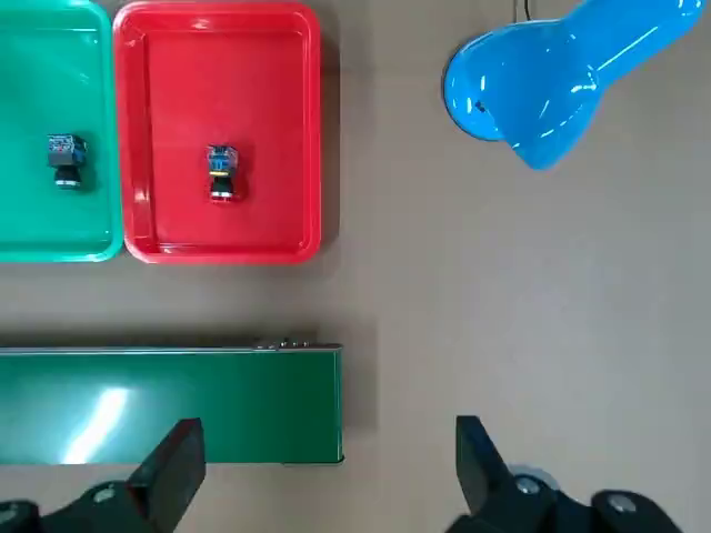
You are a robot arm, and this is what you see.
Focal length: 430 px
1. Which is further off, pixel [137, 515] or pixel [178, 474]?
pixel [178, 474]
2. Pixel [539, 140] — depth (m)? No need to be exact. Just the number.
0.29
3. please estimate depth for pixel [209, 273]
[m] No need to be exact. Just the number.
0.60
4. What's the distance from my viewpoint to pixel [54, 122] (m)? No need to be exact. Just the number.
0.58
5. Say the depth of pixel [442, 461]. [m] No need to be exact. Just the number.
0.64
